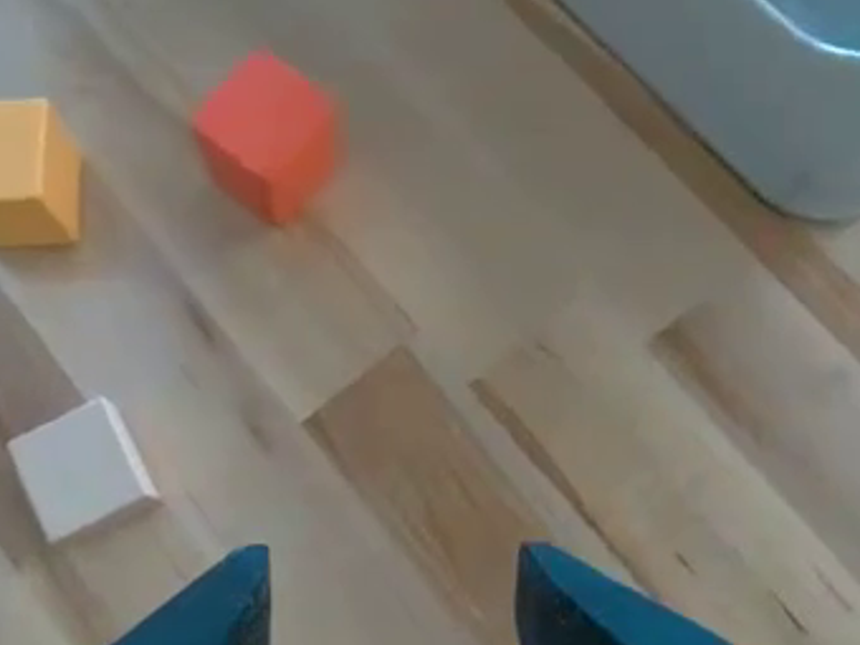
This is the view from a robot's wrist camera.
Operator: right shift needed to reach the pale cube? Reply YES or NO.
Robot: NO
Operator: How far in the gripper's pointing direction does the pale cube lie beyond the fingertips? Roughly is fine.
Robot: 108 millimetres along the approach axis.
